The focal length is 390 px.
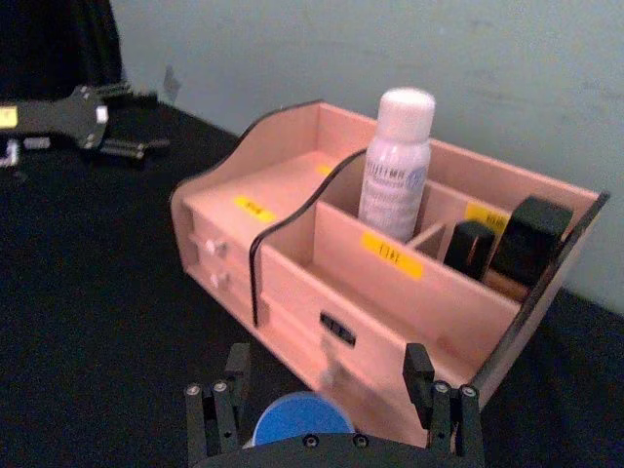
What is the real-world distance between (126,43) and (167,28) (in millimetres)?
207

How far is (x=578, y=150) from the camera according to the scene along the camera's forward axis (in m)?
0.341

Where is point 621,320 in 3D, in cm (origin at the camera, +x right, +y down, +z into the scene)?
(28.7, 7.9, 35.0)

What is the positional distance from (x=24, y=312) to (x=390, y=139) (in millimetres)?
339

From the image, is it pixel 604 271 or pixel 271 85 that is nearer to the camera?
pixel 604 271

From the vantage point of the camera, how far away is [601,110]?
0.319 meters

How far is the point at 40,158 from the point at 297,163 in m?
0.430

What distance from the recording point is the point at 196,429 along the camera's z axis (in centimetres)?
11.9

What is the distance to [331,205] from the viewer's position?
0.317m

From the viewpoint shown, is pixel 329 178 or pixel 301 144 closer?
pixel 329 178

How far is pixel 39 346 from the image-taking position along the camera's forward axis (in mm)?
305

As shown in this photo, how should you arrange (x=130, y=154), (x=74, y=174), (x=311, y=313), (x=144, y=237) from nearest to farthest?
(x=311, y=313) < (x=130, y=154) < (x=144, y=237) < (x=74, y=174)

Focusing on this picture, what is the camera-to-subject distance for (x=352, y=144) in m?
0.399

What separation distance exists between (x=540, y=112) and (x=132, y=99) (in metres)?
0.401

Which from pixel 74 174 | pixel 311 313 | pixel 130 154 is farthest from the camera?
pixel 74 174

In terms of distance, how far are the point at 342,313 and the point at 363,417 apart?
84 mm

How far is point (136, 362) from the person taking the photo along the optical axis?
0.976 feet

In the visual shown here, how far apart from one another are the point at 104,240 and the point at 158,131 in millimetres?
340

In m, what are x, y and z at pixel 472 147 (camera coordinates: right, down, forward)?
(0.174, -0.093, 0.408)

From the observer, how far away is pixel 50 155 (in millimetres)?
588

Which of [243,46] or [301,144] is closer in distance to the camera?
[301,144]

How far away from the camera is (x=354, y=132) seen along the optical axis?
15.42 inches

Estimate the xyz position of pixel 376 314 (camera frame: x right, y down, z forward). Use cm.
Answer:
(5.1, 6.0, 28.8)
